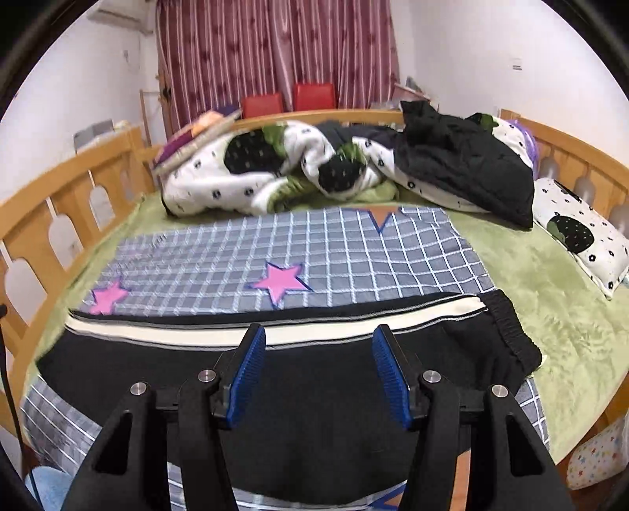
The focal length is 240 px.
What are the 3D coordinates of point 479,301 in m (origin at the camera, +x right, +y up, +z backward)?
(0.244, -0.051, -0.309)

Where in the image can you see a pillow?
(582, 232)

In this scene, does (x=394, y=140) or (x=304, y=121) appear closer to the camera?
(x=394, y=140)

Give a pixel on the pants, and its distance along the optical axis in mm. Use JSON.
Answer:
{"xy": [315, 397], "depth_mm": 266}

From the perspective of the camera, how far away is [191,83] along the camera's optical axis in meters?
1.572

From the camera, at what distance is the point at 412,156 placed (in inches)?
26.19

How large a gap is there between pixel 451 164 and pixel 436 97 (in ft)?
5.188

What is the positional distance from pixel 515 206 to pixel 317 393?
0.743m

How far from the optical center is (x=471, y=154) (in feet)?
1.966

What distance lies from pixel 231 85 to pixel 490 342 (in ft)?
8.256

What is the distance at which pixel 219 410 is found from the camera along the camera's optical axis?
61mm

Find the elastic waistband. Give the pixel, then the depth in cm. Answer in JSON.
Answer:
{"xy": [511, 330], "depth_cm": 25.7}

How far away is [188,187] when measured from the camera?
603 millimetres

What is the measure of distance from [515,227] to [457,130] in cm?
40.9

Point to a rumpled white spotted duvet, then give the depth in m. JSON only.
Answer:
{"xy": [256, 173], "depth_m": 0.619}

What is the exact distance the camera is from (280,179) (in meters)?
0.649

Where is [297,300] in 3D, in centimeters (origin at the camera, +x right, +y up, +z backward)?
(-3.7, -5.6, -41.7)

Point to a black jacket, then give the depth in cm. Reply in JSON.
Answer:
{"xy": [460, 161], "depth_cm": 60.0}

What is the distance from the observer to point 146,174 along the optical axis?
92.1 centimetres

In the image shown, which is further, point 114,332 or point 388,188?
point 388,188

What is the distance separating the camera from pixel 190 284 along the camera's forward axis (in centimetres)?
46.5
